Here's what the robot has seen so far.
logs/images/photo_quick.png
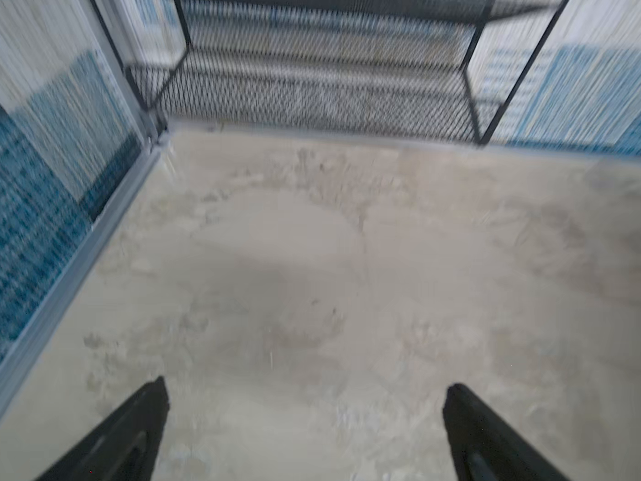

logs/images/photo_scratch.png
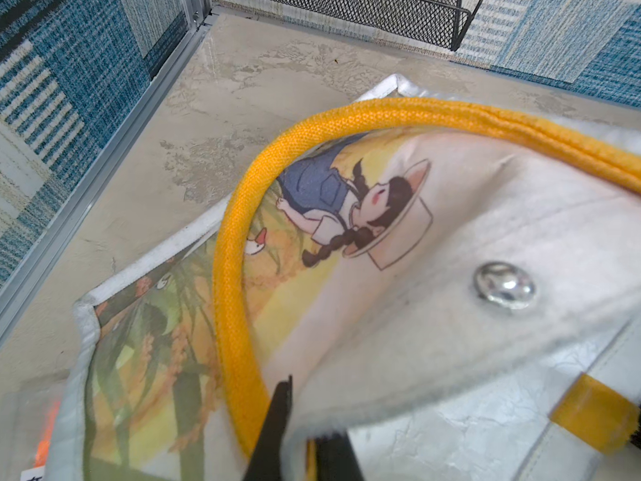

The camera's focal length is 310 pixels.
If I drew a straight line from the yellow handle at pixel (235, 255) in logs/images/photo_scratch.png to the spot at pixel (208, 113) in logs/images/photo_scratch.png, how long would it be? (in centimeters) Around 31.9 cm
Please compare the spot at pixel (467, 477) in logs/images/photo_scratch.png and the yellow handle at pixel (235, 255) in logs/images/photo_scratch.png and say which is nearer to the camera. The yellow handle at pixel (235, 255) in logs/images/photo_scratch.png
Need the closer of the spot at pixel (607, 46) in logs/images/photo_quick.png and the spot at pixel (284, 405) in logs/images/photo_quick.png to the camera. The spot at pixel (284, 405) in logs/images/photo_quick.png
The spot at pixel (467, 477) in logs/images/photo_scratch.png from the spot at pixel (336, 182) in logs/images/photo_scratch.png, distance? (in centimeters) Around 22.0 cm
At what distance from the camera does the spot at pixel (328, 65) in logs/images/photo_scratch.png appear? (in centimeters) Around 46.2 cm
